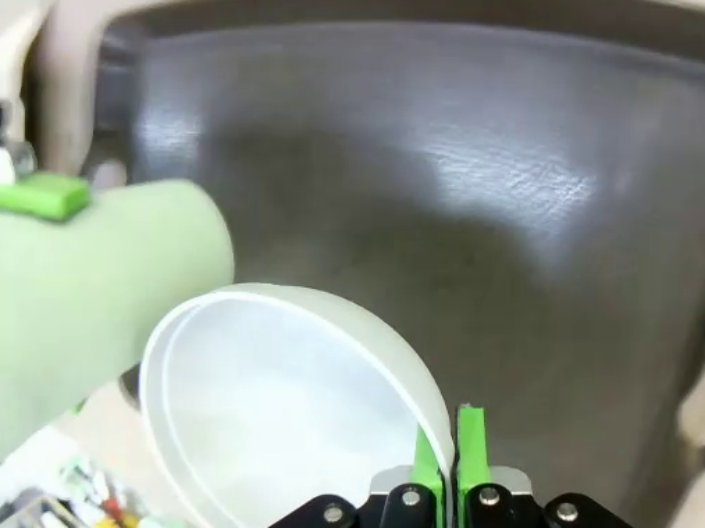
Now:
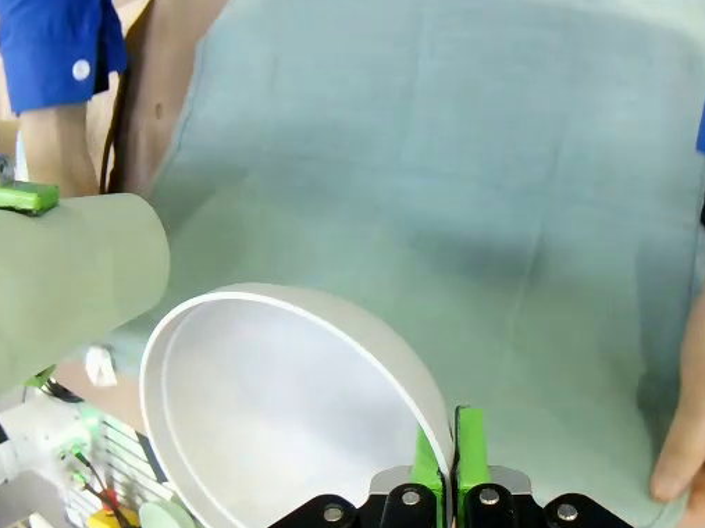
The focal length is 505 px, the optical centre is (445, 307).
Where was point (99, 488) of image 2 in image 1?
[99, 500]
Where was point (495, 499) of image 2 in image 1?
on the gripper
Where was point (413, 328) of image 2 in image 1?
hidden
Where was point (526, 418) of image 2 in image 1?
out of view
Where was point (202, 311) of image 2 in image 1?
on the gripper
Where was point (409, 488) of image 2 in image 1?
on the gripper
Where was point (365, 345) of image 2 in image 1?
moved
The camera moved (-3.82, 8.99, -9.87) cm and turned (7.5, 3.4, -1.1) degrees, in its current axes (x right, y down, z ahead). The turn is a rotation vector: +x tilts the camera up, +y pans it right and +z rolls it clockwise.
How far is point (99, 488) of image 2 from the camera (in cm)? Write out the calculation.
In image 1: (99, 500)
Lens distortion: too large to triangulate
Depth by eye: about 71.8 cm
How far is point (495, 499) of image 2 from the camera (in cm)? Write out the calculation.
In image 1: it moves with the camera, so can't triangulate
Depth by eye: about 10.5 cm
